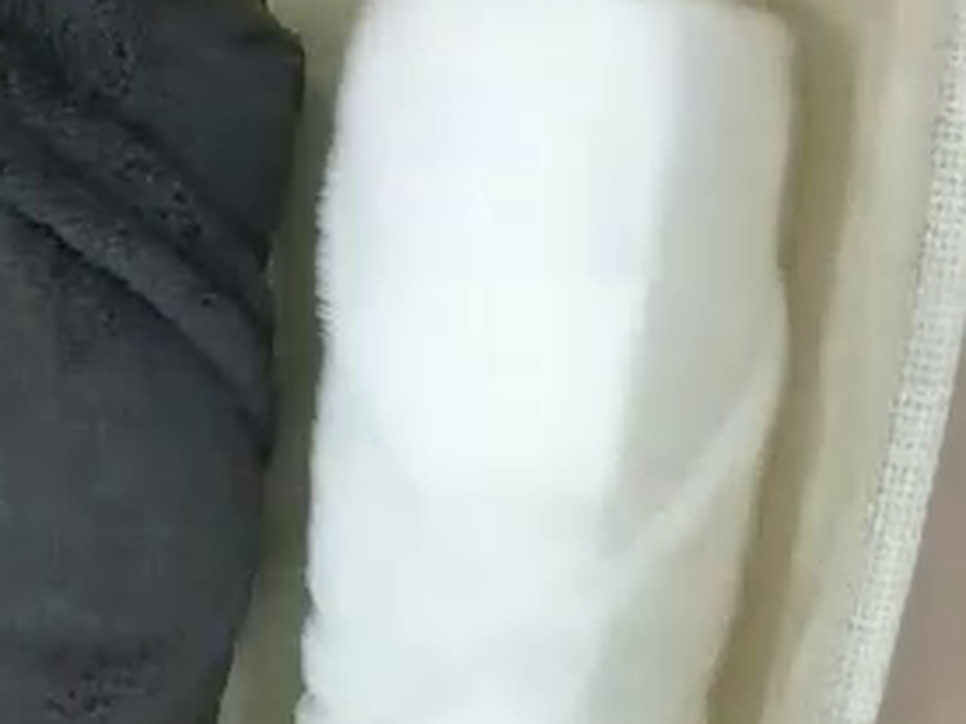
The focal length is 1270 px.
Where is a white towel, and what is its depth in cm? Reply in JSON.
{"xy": [554, 190], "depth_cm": 17.9}
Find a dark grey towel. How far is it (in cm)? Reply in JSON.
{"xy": [103, 103], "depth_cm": 20.4}
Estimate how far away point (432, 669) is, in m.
0.209
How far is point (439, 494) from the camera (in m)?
0.198
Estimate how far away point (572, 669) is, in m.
0.201
